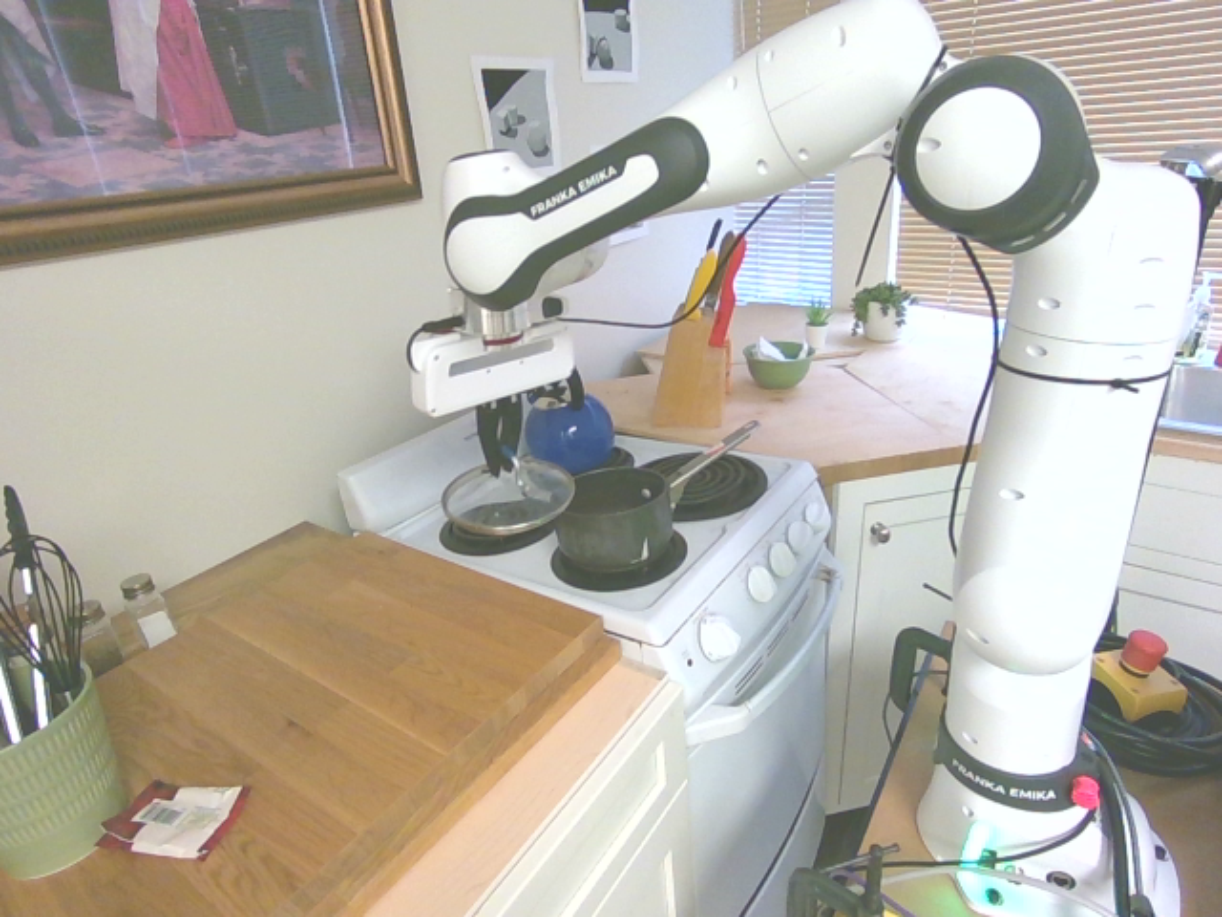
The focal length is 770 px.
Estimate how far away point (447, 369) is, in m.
0.81
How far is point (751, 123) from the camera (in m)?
0.57
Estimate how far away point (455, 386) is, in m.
0.82
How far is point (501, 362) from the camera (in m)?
0.85
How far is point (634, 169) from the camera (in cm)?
59.4
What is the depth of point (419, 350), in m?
0.79
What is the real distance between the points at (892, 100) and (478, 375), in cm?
47.9
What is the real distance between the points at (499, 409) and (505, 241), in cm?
26.1
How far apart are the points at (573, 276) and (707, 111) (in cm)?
21.2
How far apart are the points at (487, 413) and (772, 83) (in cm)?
45.7
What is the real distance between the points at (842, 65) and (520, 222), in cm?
27.2
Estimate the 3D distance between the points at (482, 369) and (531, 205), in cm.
24.2
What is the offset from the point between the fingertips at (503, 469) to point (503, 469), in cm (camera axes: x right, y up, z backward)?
0.2, 0.0, 1.4
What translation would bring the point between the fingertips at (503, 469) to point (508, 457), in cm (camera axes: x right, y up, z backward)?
0.9, 1.4, 1.2
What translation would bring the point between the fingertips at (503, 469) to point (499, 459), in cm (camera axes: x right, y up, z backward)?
-0.1, 1.1, 2.2
